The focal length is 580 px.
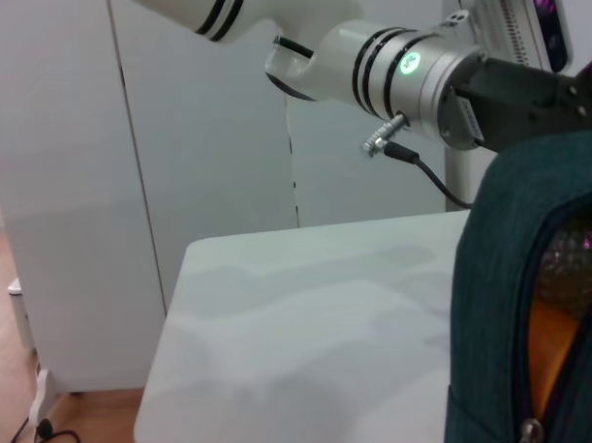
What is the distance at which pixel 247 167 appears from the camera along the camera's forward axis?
1.506m

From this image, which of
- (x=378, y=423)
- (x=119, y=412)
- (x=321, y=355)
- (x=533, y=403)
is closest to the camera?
(x=533, y=403)

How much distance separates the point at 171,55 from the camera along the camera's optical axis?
1415 millimetres

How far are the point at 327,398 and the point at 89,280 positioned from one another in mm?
1377

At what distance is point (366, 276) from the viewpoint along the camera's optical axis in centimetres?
56.1

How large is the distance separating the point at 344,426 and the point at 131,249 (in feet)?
4.336

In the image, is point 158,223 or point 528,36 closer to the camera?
point 528,36

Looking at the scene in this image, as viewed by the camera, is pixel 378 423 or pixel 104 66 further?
pixel 104 66

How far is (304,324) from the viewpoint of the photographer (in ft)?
1.558

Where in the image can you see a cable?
(63, 432)

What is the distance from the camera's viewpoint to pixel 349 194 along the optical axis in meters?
1.514

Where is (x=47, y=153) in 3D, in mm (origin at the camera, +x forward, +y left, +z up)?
(1501, 625, 173)

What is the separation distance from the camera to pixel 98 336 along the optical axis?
5.538 ft

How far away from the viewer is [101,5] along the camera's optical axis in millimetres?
1381

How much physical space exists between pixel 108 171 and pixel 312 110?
0.544 meters

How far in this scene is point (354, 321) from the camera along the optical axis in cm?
47.2

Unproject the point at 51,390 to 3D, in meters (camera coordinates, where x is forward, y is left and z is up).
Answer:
(1.726, 0.706, -0.490)

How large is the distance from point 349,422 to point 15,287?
184.3 centimetres
